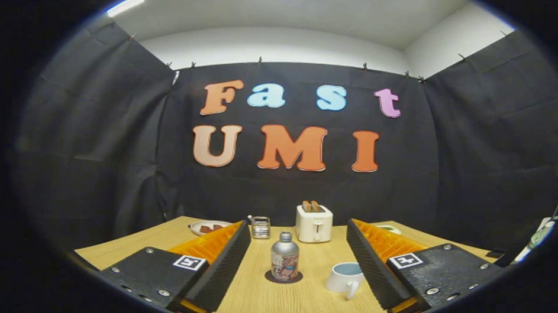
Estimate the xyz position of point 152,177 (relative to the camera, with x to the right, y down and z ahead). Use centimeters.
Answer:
(-78.8, 14.8, 101.1)

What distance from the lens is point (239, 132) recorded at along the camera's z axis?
1097mm

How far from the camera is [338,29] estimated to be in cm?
153.9

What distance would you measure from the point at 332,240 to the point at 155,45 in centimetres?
258.5

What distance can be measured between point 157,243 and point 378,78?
5.080 feet

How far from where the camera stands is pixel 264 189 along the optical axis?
1.03 m

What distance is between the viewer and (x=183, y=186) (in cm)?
109.9

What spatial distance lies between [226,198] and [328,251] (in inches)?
25.92

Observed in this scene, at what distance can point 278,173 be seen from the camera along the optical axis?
103.6cm

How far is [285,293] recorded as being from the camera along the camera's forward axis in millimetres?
342

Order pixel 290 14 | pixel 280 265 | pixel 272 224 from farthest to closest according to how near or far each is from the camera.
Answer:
pixel 290 14 → pixel 272 224 → pixel 280 265

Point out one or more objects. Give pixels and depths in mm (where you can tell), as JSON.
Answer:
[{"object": "small metal-and-glass holder", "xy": [260, 227]}, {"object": "plate", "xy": [207, 227], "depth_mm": 813}, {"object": "white cup", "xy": [347, 277], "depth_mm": 318}, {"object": "white toaster", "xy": [314, 222], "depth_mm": 665}, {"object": "small silver bottle", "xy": [284, 257], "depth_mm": 405}, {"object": "wooden table", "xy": [287, 302]}]

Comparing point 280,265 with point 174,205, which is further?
point 174,205

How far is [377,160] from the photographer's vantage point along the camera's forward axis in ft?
3.20

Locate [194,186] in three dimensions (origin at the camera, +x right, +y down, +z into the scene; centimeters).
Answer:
(-51.2, 21.0, 108.6)

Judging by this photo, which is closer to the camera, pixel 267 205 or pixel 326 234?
pixel 326 234

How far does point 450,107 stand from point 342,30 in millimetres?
1458

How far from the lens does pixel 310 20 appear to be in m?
1.49
